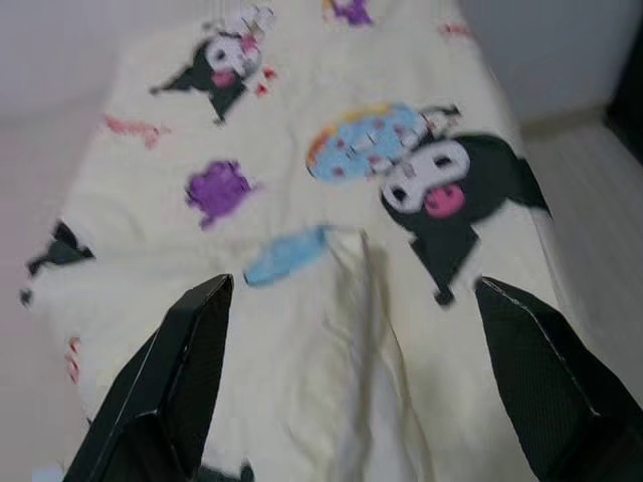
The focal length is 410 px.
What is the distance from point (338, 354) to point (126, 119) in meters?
0.620

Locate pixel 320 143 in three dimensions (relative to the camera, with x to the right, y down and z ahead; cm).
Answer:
(0.2, -12.6, 55.8)

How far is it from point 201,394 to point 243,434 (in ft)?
0.742

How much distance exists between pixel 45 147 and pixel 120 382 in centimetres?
94.5

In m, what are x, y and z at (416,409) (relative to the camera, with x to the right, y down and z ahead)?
(0.081, 0.145, 0.338)

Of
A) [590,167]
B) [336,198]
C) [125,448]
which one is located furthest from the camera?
[590,167]

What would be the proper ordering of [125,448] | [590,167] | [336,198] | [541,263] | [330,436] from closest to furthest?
[125,448], [330,436], [541,263], [336,198], [590,167]

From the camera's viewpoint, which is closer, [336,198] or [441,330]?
[441,330]

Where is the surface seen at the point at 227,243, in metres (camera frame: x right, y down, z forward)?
(-0.110, 0.010, 0.486)

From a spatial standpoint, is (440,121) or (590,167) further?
(590,167)

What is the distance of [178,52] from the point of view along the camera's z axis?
0.772m

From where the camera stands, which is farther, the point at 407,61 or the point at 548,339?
the point at 407,61

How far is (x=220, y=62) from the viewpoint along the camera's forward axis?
0.729 m

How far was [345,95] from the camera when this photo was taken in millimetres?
599

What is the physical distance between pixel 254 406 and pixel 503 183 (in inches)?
12.66

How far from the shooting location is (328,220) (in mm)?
479

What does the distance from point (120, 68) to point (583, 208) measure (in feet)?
3.496

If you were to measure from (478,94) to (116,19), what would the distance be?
704 millimetres

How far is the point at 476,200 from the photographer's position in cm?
42.1

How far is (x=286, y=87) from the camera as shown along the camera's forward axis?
0.651m

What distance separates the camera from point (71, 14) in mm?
785

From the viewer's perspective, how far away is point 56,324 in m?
0.449

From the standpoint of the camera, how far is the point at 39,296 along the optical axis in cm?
47.2
